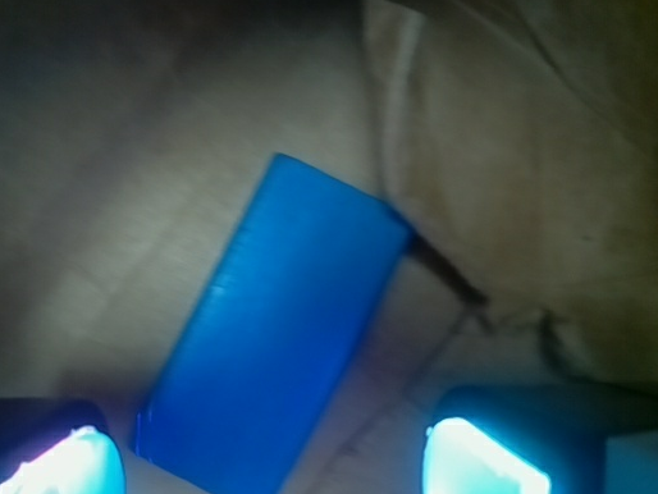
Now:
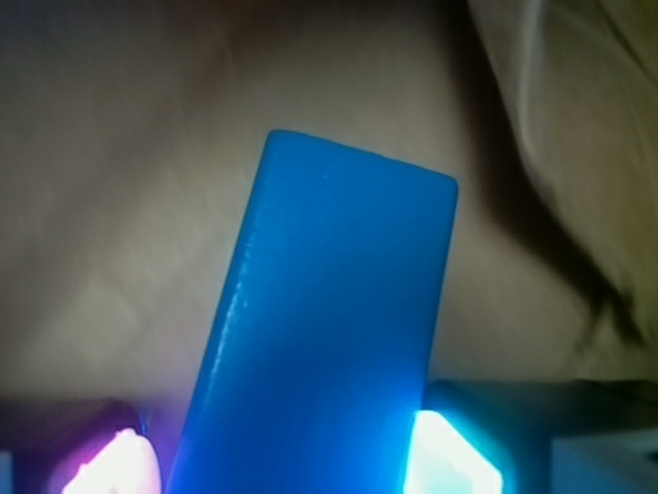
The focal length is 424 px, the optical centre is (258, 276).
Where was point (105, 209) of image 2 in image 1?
[75, 214]
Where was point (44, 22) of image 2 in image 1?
[12, 74]
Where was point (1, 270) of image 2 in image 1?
out of view
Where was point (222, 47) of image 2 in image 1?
[167, 72]
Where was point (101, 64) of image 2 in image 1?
[63, 99]
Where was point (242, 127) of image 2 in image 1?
[186, 141]
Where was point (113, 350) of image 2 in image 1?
[87, 323]
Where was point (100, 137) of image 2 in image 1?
[67, 157]
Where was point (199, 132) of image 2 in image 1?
[150, 147]
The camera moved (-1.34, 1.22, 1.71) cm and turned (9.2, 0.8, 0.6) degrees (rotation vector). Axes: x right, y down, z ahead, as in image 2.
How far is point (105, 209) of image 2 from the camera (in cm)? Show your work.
Same point in image 1: (75, 214)
Lens distortion: small
Without the rotation = (75, 214) rotated by (-9.2, -0.8, -0.6) degrees = (70, 284)
Shift in y = 284 − 209 = 75 px
Pixels from centre = 284 − 276 = 8 px
Depth = (focal length × move down − pixels from centre × move ahead) ÷ shift = (424 × 1.22 − 8 × 1.71) ÷ 75 = (517.28 − 13.68) ÷ 75 = 503.6 ÷ 75 = 6.7 cm
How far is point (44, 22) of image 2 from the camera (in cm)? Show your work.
Same point in image 1: (12, 74)
Lens distortion: too large to triangulate
Depth ≈ 5.4 cm
